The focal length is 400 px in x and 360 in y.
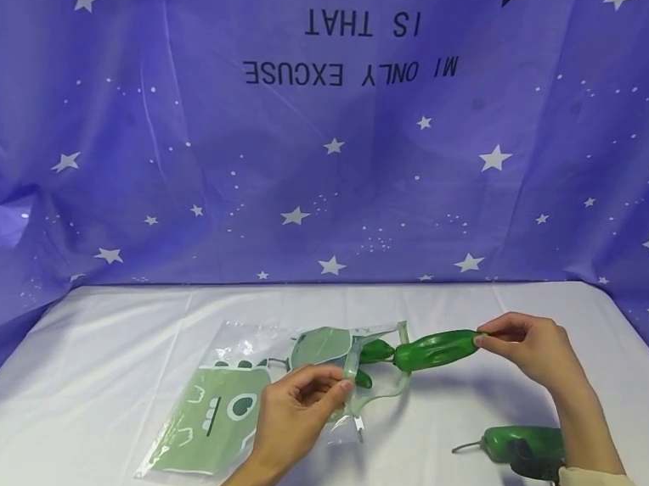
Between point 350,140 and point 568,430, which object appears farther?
point 350,140

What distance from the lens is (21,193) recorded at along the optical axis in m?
0.56

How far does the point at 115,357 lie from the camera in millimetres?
629

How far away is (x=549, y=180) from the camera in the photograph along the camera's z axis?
594mm

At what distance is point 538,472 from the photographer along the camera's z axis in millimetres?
380

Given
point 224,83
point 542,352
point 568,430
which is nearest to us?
point 568,430

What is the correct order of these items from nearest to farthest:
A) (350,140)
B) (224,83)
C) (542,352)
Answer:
(542,352) → (224,83) → (350,140)

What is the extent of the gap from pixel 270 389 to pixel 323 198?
327 millimetres

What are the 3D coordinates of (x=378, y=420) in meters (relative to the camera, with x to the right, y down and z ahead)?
(0.072, 0.262, 0.518)

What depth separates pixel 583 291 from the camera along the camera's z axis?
71.6 centimetres

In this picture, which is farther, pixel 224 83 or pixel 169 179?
pixel 169 179

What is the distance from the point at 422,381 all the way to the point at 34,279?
0.59 metres

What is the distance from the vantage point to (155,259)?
0.71 meters

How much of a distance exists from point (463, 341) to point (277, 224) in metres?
0.34

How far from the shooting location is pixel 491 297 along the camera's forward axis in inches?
28.32

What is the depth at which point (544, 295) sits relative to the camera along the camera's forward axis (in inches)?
28.30

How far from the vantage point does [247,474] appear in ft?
1.18

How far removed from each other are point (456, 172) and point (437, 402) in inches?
14.68

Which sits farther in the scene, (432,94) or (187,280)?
(187,280)

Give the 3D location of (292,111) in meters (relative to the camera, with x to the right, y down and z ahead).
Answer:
(-0.038, -0.178, 0.496)

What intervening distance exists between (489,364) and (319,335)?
0.27 meters

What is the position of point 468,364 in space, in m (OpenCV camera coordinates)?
(0.219, 0.206, 0.590)

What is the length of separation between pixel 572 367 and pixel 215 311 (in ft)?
1.76
